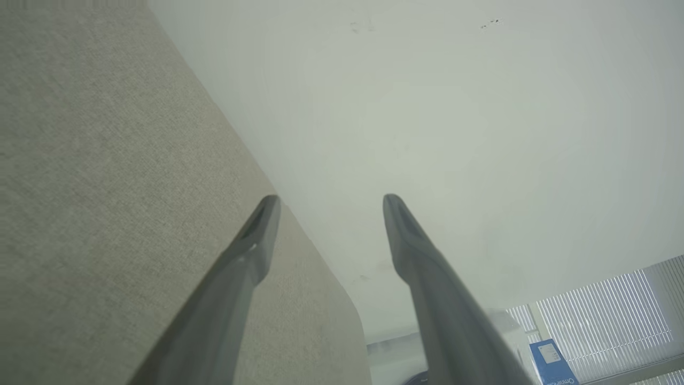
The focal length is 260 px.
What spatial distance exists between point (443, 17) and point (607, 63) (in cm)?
46.3

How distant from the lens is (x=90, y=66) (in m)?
0.203

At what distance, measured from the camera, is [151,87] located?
0.265 m

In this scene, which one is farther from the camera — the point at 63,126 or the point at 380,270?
the point at 380,270

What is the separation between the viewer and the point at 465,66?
0.575 metres

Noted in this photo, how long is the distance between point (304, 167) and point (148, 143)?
44.5cm

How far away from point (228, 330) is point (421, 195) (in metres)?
0.750

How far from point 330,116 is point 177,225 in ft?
1.441

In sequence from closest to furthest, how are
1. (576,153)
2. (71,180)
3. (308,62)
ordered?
(71,180) < (308,62) < (576,153)

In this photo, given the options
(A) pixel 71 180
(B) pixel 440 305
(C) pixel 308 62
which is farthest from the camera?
(C) pixel 308 62

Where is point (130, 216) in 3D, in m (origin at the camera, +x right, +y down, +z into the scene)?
(-0.156, 0.025, 0.191)

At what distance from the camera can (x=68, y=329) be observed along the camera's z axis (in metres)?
0.134

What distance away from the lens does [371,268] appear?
920 millimetres

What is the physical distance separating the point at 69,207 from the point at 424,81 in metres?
0.612

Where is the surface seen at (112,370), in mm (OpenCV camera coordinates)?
(-136, 113, 147)

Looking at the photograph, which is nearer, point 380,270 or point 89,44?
point 89,44

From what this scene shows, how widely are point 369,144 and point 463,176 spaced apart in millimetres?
305

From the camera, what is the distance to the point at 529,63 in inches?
23.09

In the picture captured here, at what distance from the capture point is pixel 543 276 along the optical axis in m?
0.977

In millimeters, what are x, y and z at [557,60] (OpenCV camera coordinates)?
(516, -290, 589)

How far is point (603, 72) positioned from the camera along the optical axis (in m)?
0.615

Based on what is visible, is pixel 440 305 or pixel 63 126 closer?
pixel 440 305

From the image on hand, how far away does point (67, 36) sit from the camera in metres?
0.191
